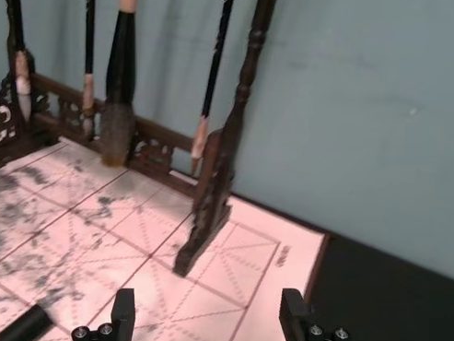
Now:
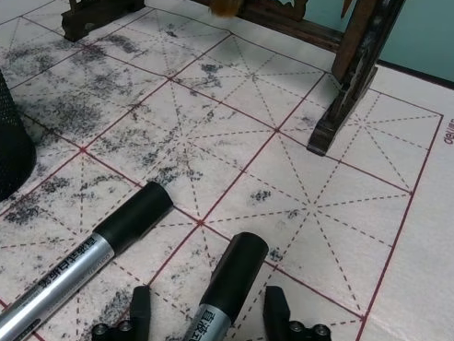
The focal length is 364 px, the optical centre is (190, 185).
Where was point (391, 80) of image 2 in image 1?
[246, 214]
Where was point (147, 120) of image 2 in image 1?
[45, 246]
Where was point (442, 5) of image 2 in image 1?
[275, 162]
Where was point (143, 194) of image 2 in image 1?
[27, 315]
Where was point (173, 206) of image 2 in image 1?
[54, 324]
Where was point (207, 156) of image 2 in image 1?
[90, 278]
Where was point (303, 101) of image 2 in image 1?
[176, 231]
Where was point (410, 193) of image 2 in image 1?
[245, 307]
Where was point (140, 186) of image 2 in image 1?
[29, 306]
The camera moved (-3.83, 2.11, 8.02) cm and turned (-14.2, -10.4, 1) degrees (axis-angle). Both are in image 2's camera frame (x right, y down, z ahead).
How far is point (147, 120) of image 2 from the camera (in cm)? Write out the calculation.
Match in image 1: (45, 246)
Lens distortion: small
Corrected for the turn = (45, 246) rotated by (14.2, 10.4, -1) degrees = (119, 156)
Disparity in y = 156 - 120 = 36 px
Pixels from centre = 156 - 185 = -29 px
Depth = (focal length × move down - pixels from centre × move ahead) / disparity = (364 × 2.11 - (-29) × 8.02) / 36 = (768.04 - (-232.58)) / 36 = 1000.62 / 36 = 27.8 cm
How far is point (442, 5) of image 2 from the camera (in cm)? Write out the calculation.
Match in image 1: (275, 162)
Lens distortion: small
Corrected for the turn = (275, 162) rotated by (14.2, 10.4, -1) degrees = (354, 61)
Disparity in x = 354 - 442 = -88 px
Pixels from centre = 354 - 190 = 164 px
Depth = (focal length × move right - pixels from centre × move ahead) / disparity = (364 × (-3.83) - 164 × 8.02) / (-88) = (-1394.12 - 1315.28) / (-88) = -2709.4 / (-88) = 30.8 cm
